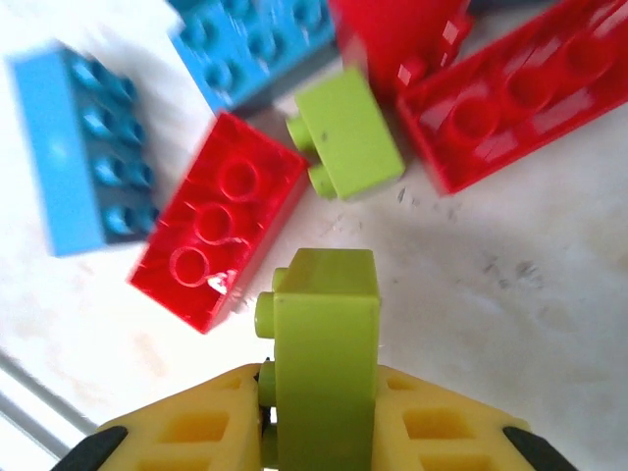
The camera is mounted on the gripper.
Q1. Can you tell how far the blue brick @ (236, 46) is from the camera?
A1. approx. 11.9 centimeters

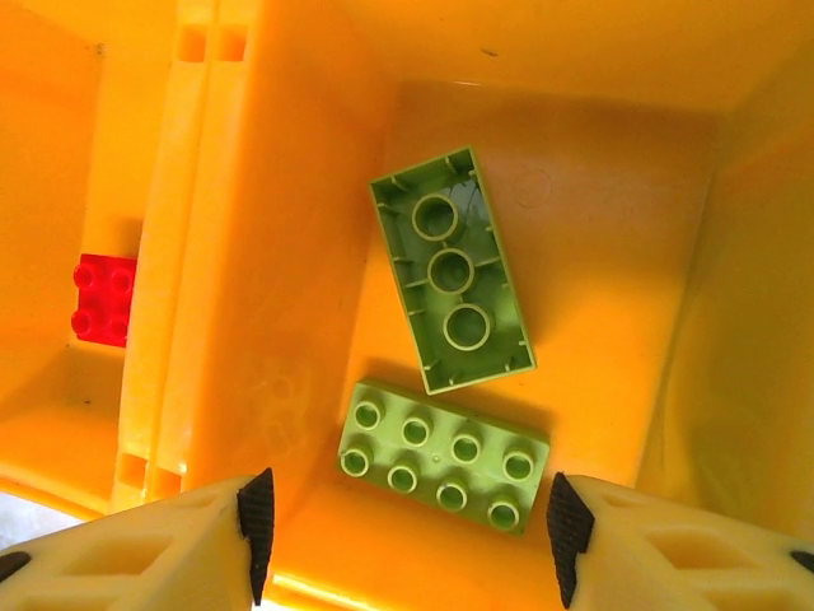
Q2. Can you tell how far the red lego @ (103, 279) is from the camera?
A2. approx. 17.4 centimeters

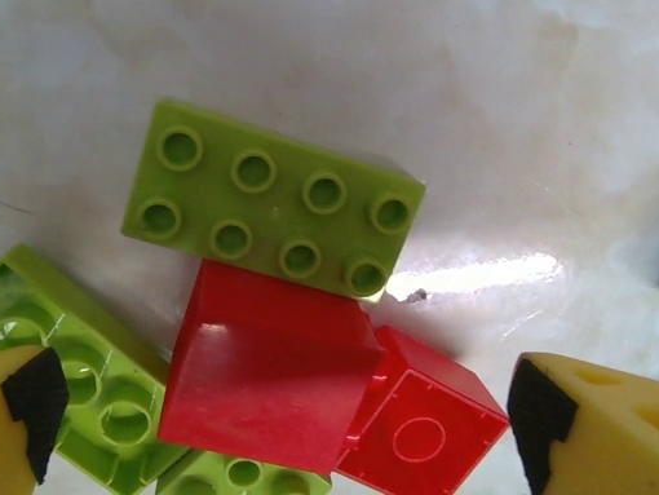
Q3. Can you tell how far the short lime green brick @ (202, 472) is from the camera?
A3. approx. 12.3 centimeters

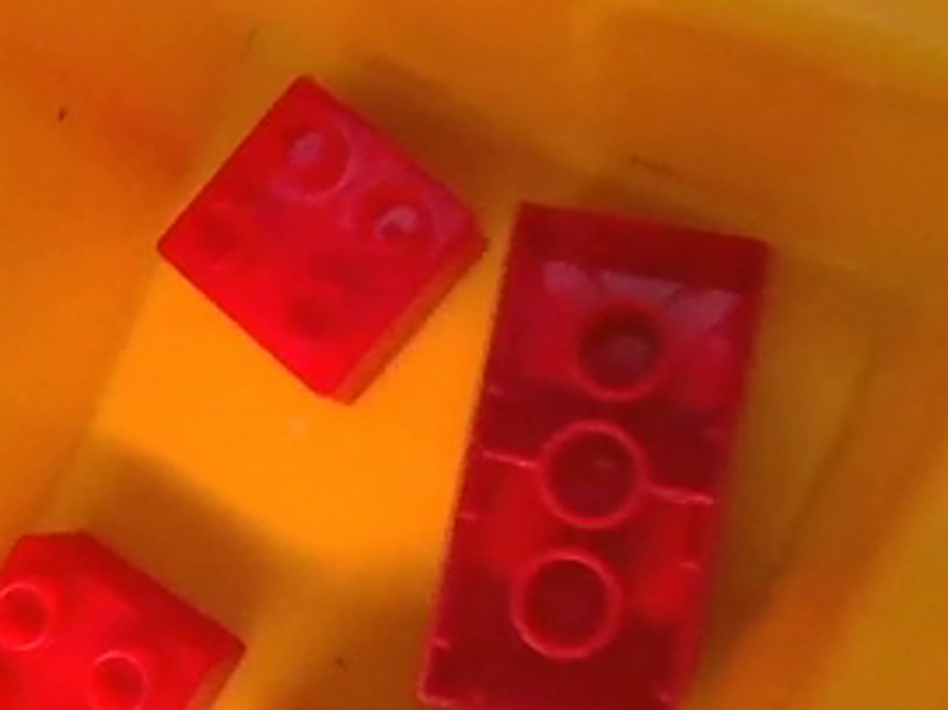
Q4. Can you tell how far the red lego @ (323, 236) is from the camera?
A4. approx. 18.1 centimeters

